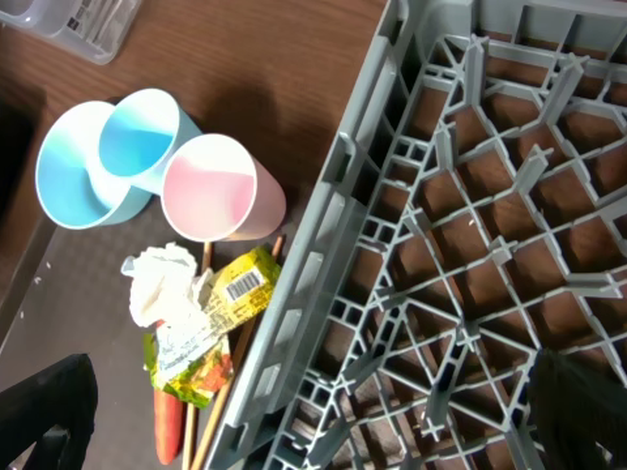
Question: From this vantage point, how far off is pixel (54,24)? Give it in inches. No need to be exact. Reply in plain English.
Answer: The estimated depth of pixel (54,24) from the camera is 15 inches.

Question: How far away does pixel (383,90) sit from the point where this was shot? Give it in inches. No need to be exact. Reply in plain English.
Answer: The image puts pixel (383,90) at a depth of 11 inches.

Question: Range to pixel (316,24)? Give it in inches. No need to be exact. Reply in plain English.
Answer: Pixel (316,24) is at a depth of 15 inches.

